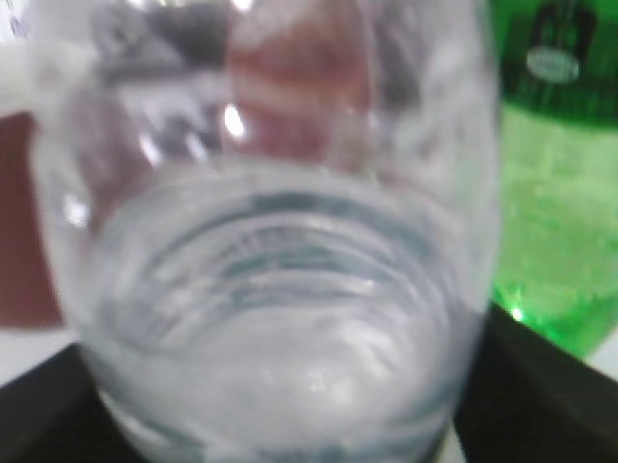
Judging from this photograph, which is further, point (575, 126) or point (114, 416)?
point (575, 126)

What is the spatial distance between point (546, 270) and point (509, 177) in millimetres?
33

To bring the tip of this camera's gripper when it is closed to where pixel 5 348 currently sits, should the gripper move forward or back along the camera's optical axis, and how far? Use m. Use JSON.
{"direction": "forward", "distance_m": 0.040}

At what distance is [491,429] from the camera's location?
0.080 meters

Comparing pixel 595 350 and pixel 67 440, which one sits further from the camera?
pixel 595 350

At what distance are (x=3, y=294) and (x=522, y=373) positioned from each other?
152 millimetres

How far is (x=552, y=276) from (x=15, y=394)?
12.9 centimetres

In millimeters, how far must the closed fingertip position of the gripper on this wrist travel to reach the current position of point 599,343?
99

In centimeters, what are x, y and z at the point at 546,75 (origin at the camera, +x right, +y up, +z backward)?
(4.8, 2.8, -9.8)

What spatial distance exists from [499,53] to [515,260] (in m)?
0.059

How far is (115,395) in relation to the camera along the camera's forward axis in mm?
76

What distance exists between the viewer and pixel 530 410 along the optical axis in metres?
0.068

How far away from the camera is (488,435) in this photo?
0.082m

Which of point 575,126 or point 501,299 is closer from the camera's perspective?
point 575,126

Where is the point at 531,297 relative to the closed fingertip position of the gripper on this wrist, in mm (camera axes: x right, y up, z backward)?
(66, 1, -19)

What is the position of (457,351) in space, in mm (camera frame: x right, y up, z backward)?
(29, -28, -95)

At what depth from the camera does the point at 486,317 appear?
0.315 feet

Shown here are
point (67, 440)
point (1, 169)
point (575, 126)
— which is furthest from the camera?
point (1, 169)

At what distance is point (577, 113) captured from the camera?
0.099 metres

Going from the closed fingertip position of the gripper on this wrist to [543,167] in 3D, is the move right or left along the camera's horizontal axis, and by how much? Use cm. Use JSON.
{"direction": "right", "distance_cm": 5.5}

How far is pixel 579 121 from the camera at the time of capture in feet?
0.327

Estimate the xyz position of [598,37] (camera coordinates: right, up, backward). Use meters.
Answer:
(0.054, 0.033, -0.089)

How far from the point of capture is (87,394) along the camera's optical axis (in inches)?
2.78

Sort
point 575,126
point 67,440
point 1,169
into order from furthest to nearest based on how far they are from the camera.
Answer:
point 1,169, point 575,126, point 67,440

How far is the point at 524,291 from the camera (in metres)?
0.140
